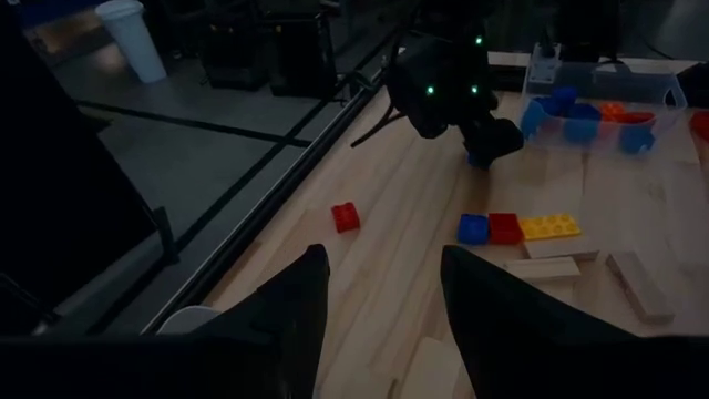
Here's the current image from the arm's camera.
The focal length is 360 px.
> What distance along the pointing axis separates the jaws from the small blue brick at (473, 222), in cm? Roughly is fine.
30
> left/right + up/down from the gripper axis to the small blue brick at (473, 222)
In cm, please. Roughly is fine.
right by 13; down by 11
